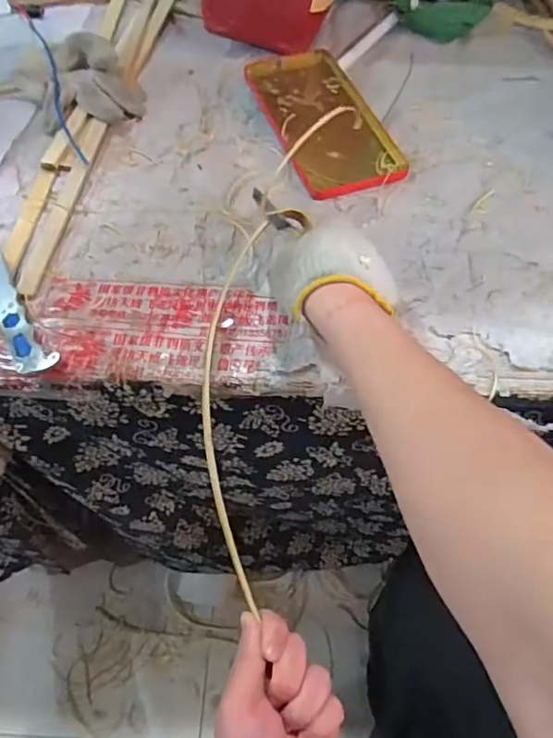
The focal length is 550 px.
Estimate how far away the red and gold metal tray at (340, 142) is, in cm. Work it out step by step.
Opposite edges: (286, 56), (361, 191)
Physical span ≈ 17.5 cm
Apparent span = √((361 − 286)² + (191 − 56)²) = 154 px
Depth = focal length × physical span / apparent span = 550 × 17.5 / 154 = 62.5 cm
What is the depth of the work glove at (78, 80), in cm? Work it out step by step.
Opposite edges: (15, 93), (116, 51)
Physical span ≈ 13.0 cm
Apparent span = √((116 − 15)² + (93 − 51)²) = 109 px
Depth = focal length × physical span / apparent span = 550 × 13.0 / 109 = 65.6 cm
